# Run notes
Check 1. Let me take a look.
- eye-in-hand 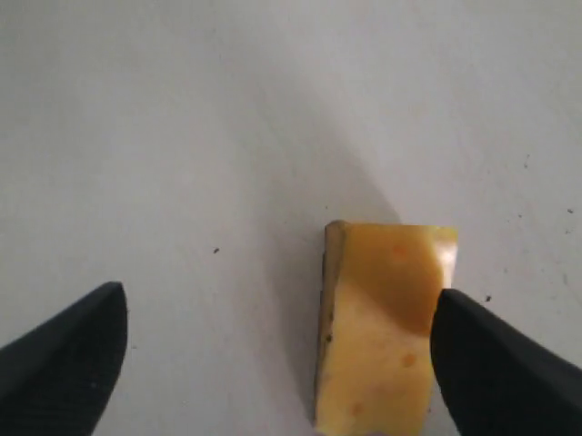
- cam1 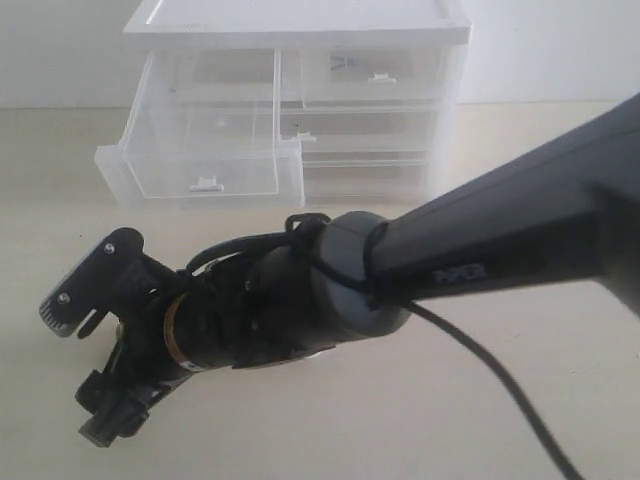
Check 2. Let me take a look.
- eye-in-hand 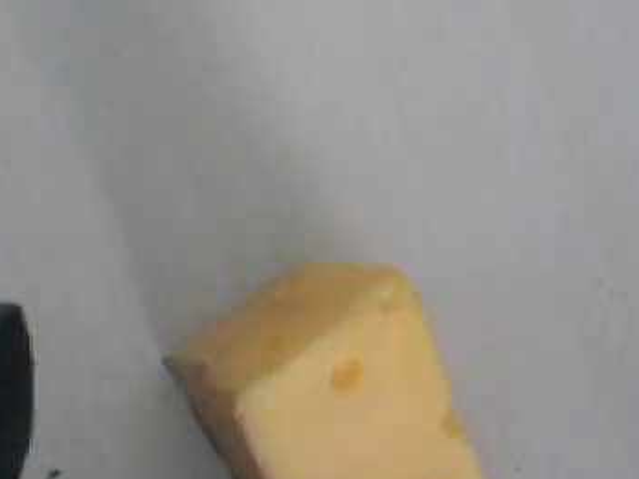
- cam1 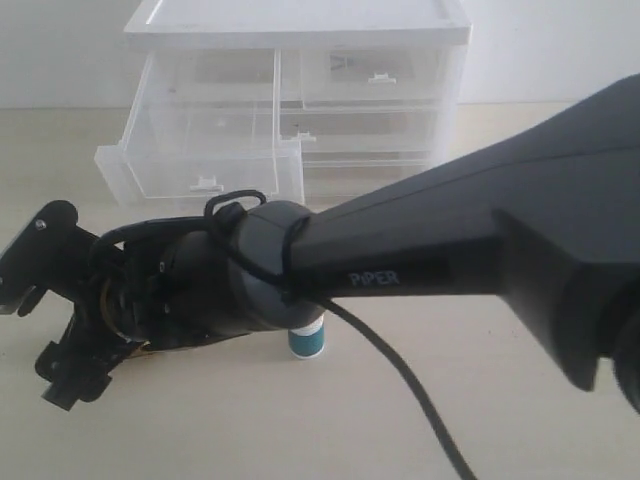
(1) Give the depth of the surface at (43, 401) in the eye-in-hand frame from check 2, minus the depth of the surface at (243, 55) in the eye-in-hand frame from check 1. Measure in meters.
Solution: -0.04
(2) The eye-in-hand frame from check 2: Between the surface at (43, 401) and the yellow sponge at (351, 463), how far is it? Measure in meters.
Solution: 0.06
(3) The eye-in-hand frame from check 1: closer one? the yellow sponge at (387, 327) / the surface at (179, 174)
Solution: yellow sponge at (387, 327)
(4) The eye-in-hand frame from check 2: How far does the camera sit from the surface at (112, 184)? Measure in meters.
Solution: 0.18
